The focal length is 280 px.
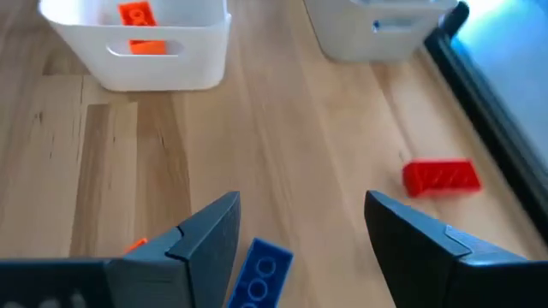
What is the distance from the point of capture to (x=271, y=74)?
0.32 m

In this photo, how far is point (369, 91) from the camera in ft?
1.07

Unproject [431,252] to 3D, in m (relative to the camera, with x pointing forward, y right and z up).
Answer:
(0.066, 0.036, -0.024)

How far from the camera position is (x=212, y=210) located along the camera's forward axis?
8.5 cm

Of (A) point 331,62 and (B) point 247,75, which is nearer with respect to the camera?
(B) point 247,75

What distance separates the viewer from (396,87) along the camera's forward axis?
0.34 metres

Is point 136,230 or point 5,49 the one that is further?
point 5,49

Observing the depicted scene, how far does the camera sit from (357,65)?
345 millimetres

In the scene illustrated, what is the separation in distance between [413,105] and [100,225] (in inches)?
13.31

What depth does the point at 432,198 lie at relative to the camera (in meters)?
0.27

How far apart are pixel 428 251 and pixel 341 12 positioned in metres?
0.28

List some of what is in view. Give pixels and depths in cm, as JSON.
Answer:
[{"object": "red block", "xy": [441, 178], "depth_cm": 25.6}, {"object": "blue block", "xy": [256, 274], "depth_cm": 19.7}]

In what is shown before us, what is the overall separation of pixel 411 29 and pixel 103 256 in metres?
0.37

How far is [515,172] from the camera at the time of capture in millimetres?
290

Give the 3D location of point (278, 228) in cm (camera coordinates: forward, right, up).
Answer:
(23.6, -0.1, -6.3)

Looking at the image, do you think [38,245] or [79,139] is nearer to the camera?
[38,245]

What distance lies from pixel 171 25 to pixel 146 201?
0.714 feet

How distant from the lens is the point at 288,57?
13.08 inches
